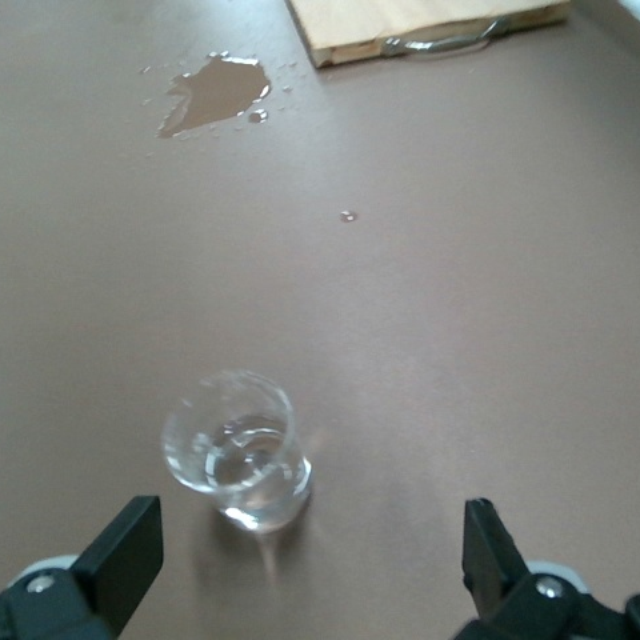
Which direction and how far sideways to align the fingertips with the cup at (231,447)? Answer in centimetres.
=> 4.6 centimetres to the left.
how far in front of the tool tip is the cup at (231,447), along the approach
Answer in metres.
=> 0.084 metres.
